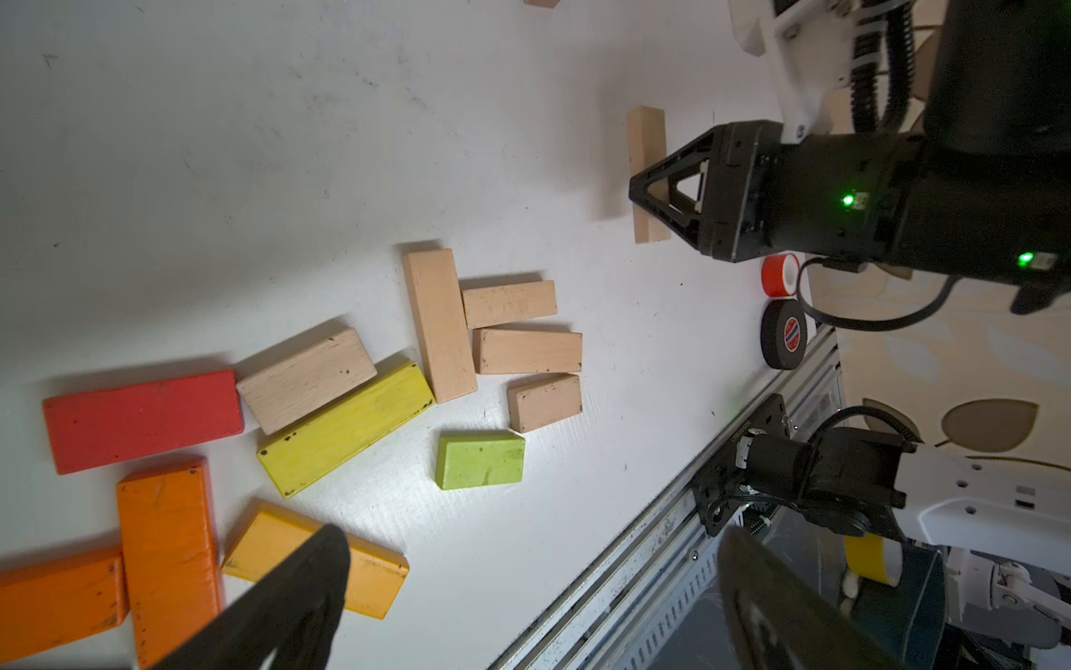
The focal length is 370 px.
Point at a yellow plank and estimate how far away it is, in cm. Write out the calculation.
Location: (351, 424)
Endpoints: (332, 404), (362, 450)
Apparent size = sqrt((362 - 332)^2 + (450 - 404)^2) = 55 px
True size ≈ 3.0 cm
Distance from the camera = focal length * true size / apparent size = 370 * 3.0 / 55 = 20.2 cm
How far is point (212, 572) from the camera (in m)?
0.17
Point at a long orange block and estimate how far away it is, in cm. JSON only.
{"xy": [165, 501], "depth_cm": 16.6}
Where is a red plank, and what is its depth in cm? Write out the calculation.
Location: (120, 424)
Endpoints: (137, 385), (150, 454)
Apparent size = sqrt((150 - 137)^2 + (454 - 385)^2) = 70 px
True size ≈ 2.9 cm
Distance from the camera = focal length * true size / apparent size = 370 * 2.9 / 70 = 15.3 cm
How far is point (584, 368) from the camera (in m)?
0.32
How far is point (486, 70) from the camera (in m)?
0.26
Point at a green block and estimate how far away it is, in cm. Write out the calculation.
Location: (481, 459)
Endpoints: (437, 462), (523, 459)
Apparent size = sqrt((523 - 437)^2 + (462 - 459)^2) = 86 px
True size ≈ 6.0 cm
Distance from the camera = focal length * true size / apparent size = 370 * 6.0 / 86 = 25.8 cm
